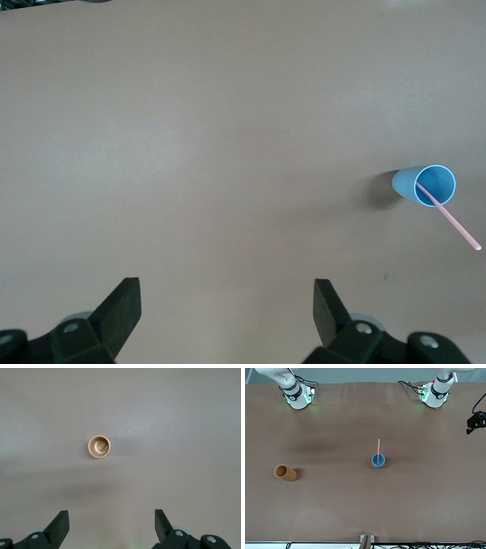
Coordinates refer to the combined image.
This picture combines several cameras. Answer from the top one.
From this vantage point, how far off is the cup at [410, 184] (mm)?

Estimated at 551 mm.

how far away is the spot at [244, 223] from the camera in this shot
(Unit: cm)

Approximately 63.8 cm.

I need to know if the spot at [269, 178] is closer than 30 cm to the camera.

nope

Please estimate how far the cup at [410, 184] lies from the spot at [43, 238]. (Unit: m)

Roughly 0.760 m in a straight line.

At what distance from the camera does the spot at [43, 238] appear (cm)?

Maybe 63.1 cm.

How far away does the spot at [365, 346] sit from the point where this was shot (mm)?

97 mm, roughly.

